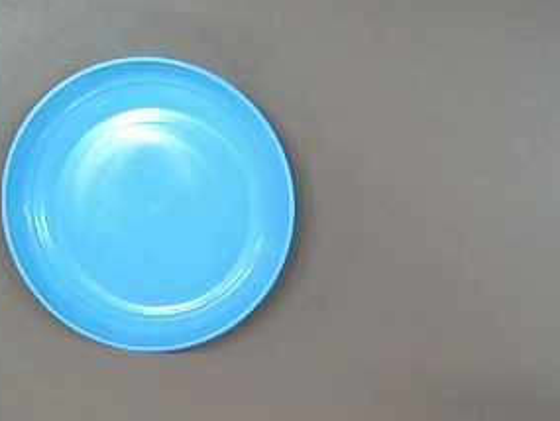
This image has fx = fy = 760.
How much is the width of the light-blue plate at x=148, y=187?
7.8 inches.

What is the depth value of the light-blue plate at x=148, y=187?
20.9 inches.

